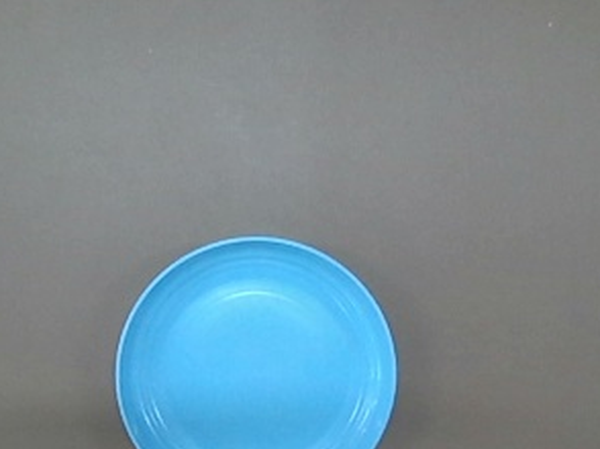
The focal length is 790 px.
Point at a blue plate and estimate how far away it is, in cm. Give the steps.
Pixel: (258, 352)
Edges: (117, 374), (394, 374)
Size in the image = 394 - 117 = 277 px
Real size ≈ 19.7 cm
Depth = focal length · real size / size in the image = 790 · 19.7 / 277 = 56.2 cm
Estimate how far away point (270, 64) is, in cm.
56.0
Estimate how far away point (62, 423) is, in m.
0.58
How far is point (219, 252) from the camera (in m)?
0.55
